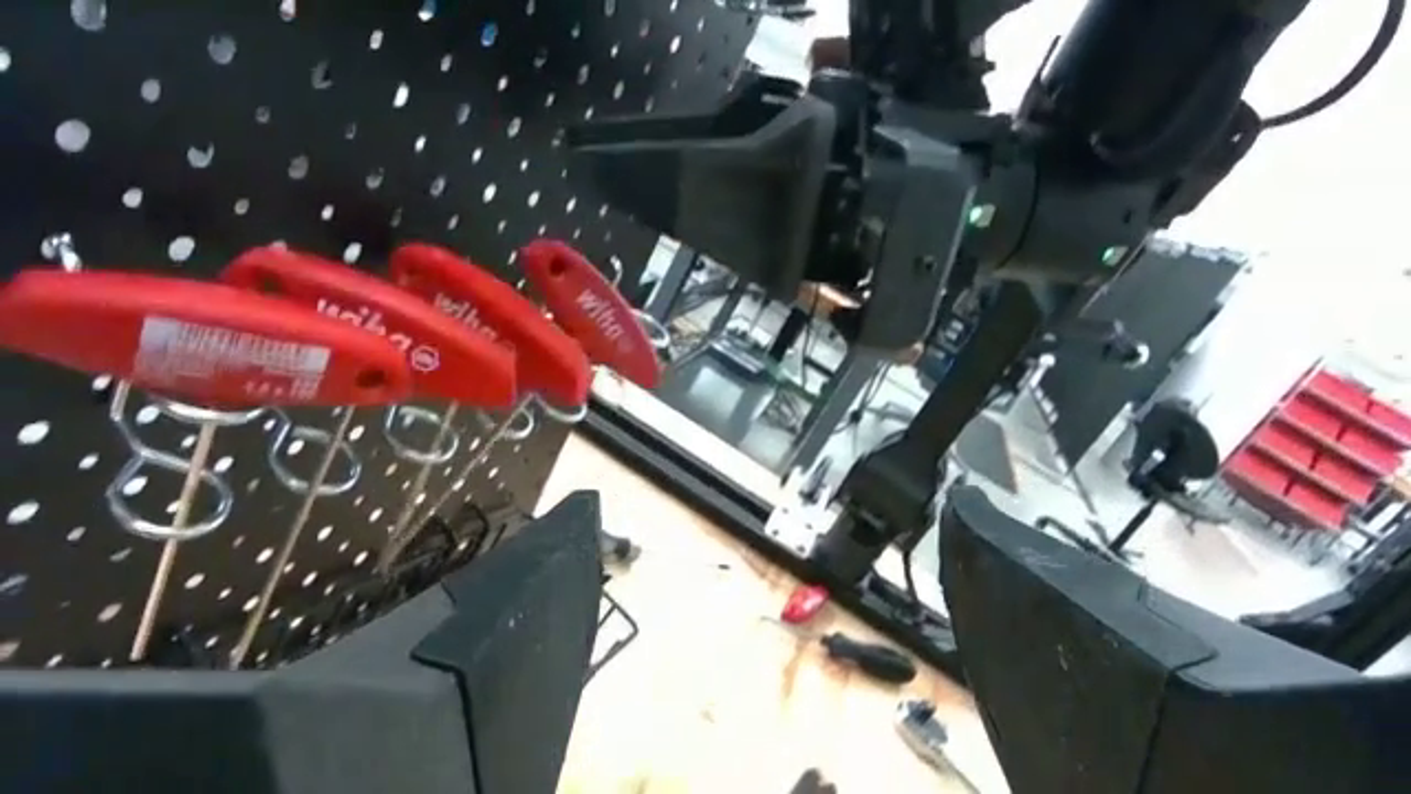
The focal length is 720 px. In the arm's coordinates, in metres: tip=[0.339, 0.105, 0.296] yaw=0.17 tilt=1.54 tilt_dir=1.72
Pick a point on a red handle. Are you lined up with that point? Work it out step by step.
Red handle: at (208, 342)
Where the gripper would land if lowered vertically: below the picture
Gap right in the picture ≈ -0.110 m
Gap up in the picture ≈ 0.047 m
Picture right, in the arm's axes = (cos(yaw), sin(yaw)) = (cos(0.17), sin(0.17)) = (0.986, 0.169)
Picture up, in the arm's axes = (-sin(yaw), cos(yaw)) = (-0.169, 0.986)
Move = gap right × picture right + gap up × picture up = -0.110 × (0.986, 0.169) + 0.047 × (-0.169, 0.986) = (-0.116, 0.028) m
New position = tip + move = (0.339, 0.105) + (-0.116, 0.028) = (0.223, 0.133) m
Distance to move = √((-0.116)² + 0.028²) = 0.119 m
Lined up (within 0.02 m)? 0.119 ≥ 0.02, so no
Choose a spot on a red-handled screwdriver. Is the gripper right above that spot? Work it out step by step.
Red-handled screwdriver: at (433, 274)
Where the gripper would land if lowered vertically: below the picture
Gap right in the picture ≈ -0.091 m
Gap up in the picture ≈ 0.120 m
Picture right, in the arm's axes = (cos(yaw), sin(yaw)) = (cos(0.17), sin(0.17)) = (0.986, 0.169)
Picture up, in the arm's axes = (-sin(yaw), cos(yaw)) = (-0.169, 0.986)
Move = gap right × picture right + gap up × picture up = -0.091 × (0.986, 0.169) + 0.120 × (-0.169, 0.986) = (-0.110, 0.103) m
New position = tip + move = (0.339, 0.105) + (-0.110, 0.103) = (0.229, 0.208) m
Distance to move = √((-0.110)² + 0.103²) = 0.151 m
Lined up (within 0.02 m)? 0.151 ≥ 0.02, so no
